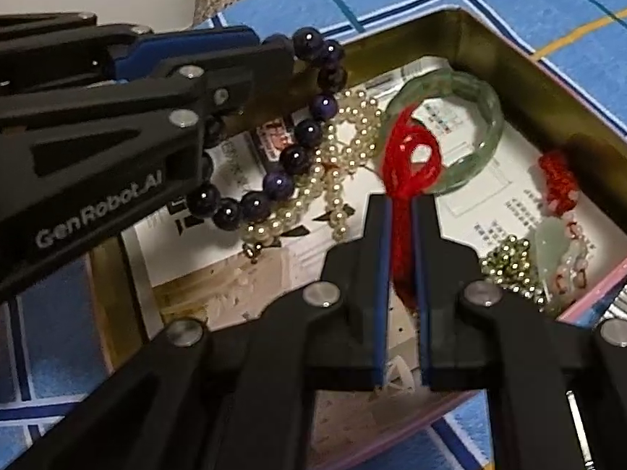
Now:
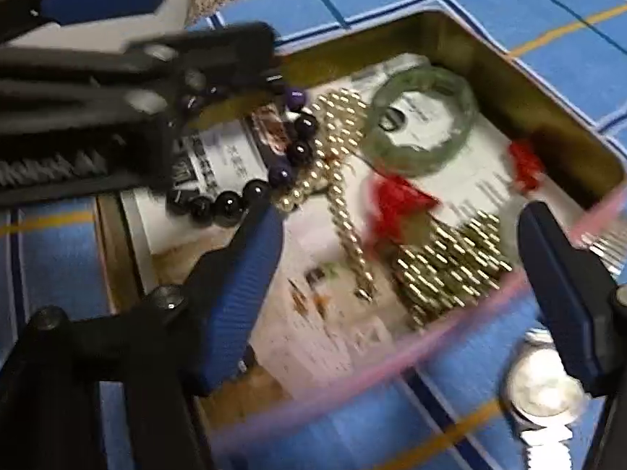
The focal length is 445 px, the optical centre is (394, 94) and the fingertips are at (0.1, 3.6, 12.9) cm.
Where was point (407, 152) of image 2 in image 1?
[427, 168]
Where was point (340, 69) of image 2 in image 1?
[355, 75]
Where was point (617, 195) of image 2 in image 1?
out of view
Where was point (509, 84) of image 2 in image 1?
[537, 89]
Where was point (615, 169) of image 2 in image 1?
out of view
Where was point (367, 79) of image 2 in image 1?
[383, 85]
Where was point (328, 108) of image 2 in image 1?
[339, 117]
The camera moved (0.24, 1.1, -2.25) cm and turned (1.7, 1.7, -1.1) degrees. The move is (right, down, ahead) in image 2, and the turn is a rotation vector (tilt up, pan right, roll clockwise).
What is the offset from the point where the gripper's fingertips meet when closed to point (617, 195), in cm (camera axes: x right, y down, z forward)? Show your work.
Match in image 1: out of view, so can't triangulate
Depth by eye ≈ 15.3 cm
Right of the camera ≈ 8.6 cm
Down from the camera ≈ 3.9 cm
From the fingertips = (right, down, depth) - fingertips = (8.6, 3.9, 15.3) - (0.1, 3.6, 12.9) = (8.5, 0.3, 2.4) cm
Between the fingers? no
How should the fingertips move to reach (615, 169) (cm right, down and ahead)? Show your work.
Match in image 1: out of view, so can't triangulate
Depth by eye ≈ 16.9 cm
Right of the camera ≈ 9.3 cm
Down from the camera ≈ 3.2 cm
From the fingertips = (right, down, depth) - fingertips = (9.3, 3.2, 16.9) - (0.1, 3.6, 12.9) = (9.2, -0.4, 4.0) cm
Between the fingers? no
